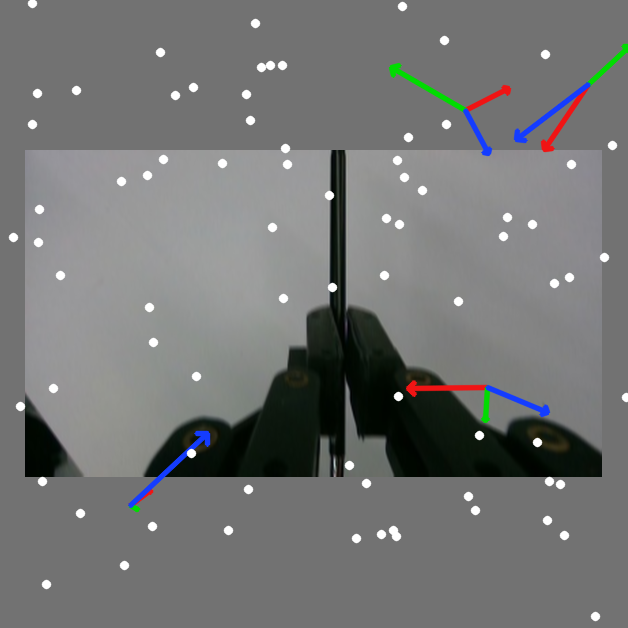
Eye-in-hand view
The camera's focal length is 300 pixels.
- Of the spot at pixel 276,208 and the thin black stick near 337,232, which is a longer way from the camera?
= spot at pixel 276,208
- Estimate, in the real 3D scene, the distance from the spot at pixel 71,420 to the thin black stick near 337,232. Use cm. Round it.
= 18
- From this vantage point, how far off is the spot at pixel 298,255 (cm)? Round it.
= 18
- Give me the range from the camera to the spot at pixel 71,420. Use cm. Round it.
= 17
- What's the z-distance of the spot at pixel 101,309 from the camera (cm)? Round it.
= 18
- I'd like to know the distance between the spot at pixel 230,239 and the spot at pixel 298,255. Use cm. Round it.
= 5
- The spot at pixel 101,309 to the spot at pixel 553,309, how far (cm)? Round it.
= 26
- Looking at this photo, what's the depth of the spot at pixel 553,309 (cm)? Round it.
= 16
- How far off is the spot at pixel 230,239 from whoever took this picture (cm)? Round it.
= 19
